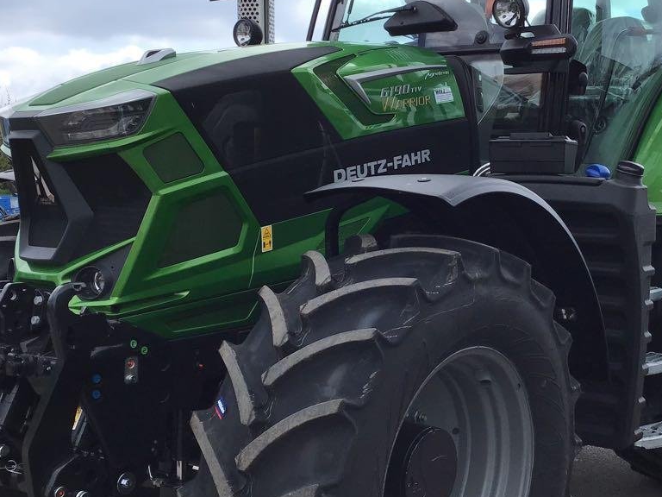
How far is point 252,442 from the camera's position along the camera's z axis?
2365 millimetres

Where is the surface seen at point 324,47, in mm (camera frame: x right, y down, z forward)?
(-21, -679, 3323)

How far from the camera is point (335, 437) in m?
2.35

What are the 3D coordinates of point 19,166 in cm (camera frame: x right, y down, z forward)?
(-97, -25, 316)

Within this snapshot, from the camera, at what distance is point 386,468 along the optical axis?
2493 mm

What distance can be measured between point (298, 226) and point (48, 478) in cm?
104

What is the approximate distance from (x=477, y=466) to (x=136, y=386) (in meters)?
1.07

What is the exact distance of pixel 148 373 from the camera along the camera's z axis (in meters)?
2.92

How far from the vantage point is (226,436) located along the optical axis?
243 cm

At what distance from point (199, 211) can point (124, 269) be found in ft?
0.90

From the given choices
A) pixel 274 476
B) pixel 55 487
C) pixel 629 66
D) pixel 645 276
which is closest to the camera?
pixel 274 476

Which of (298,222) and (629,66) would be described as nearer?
(298,222)

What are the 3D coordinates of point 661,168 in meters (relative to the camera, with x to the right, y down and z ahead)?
(1.32, -0.32, 3.83)

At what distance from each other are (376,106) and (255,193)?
1.87 feet

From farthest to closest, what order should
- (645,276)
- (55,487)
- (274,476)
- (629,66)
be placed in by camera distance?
(629,66)
(645,276)
(55,487)
(274,476)

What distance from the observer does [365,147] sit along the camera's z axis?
3.30 meters

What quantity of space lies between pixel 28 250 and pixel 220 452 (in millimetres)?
1111

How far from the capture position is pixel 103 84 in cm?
306

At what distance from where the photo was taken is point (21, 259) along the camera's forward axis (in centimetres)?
319

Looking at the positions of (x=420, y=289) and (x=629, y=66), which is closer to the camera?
(x=420, y=289)

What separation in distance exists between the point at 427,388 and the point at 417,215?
1.89 ft

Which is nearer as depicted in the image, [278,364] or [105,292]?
[278,364]

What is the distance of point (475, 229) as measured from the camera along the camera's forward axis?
3157 millimetres
